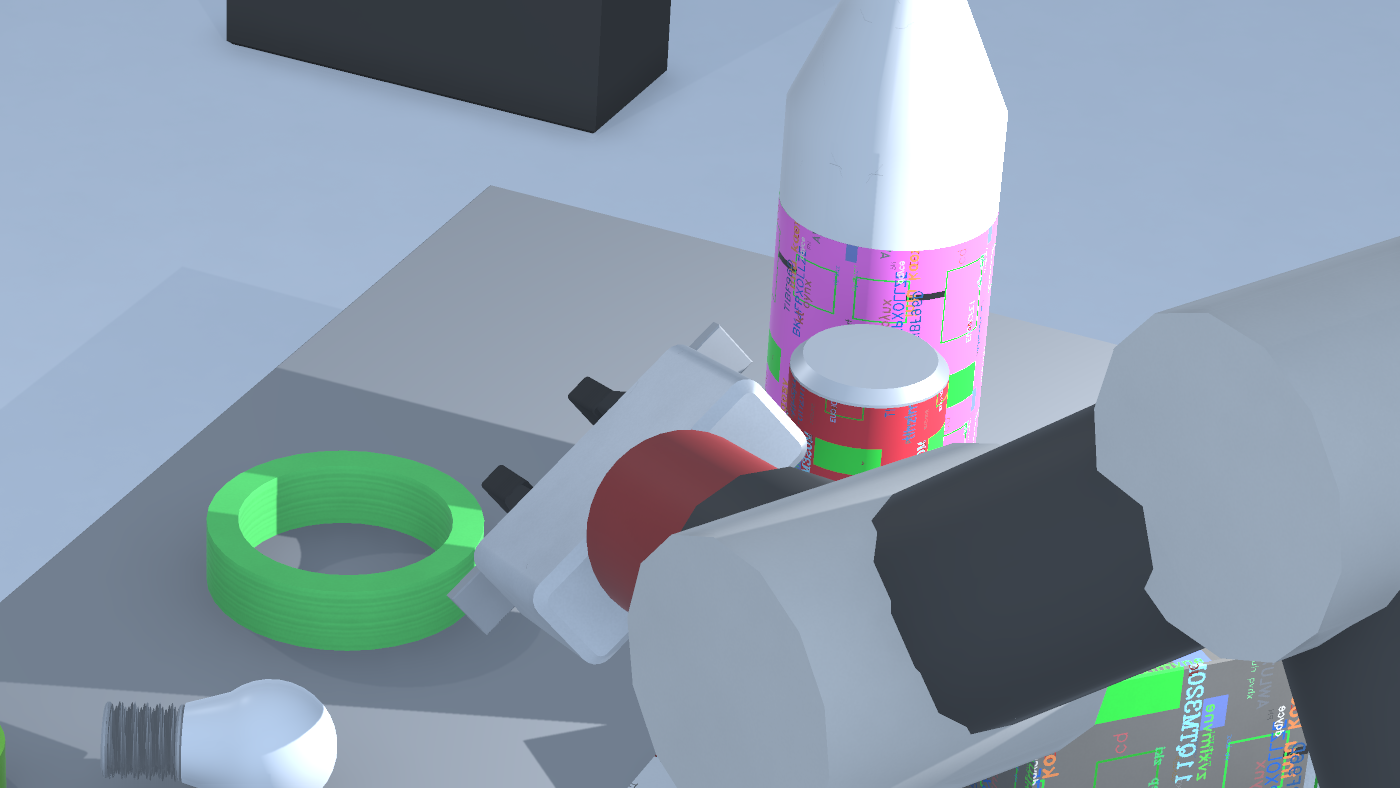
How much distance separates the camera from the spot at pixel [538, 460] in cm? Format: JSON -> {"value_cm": 167}
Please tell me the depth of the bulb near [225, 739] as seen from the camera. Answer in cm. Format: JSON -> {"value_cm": 143}
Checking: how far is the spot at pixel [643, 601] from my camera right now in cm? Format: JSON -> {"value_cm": 126}
